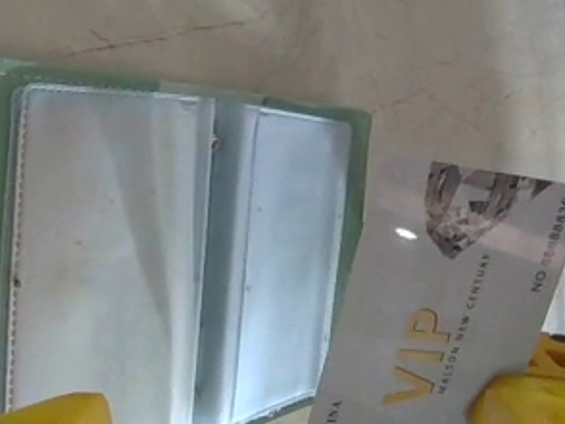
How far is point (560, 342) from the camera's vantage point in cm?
21.7

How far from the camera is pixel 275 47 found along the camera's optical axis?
0.769 ft

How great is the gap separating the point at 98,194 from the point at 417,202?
0.241 feet

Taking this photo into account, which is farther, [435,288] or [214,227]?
[214,227]

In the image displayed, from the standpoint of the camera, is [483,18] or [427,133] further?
[483,18]

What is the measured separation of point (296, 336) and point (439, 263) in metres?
0.086

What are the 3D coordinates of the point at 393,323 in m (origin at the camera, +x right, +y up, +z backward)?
(0.026, -0.026, -0.179)

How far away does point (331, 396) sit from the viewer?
0.601ft

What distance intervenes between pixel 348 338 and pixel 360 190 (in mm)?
101

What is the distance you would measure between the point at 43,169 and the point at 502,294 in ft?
0.363

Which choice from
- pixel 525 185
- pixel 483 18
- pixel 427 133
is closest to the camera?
pixel 525 185

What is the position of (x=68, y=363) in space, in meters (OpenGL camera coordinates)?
(-0.049, -0.035, -0.177)

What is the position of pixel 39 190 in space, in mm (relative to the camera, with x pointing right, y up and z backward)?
(-54, 5, -167)

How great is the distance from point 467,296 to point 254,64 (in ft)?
0.313

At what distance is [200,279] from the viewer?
0.208 m

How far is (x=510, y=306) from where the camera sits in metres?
0.185

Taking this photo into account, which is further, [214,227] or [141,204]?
[214,227]

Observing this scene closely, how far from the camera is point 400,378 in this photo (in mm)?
186

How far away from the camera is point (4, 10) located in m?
0.159

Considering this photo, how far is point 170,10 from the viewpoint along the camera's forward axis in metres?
0.197

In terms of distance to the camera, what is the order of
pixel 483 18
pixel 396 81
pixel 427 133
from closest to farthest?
pixel 396 81
pixel 427 133
pixel 483 18

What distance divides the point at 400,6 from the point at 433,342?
0.516 ft

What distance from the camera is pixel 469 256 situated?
0.177 metres
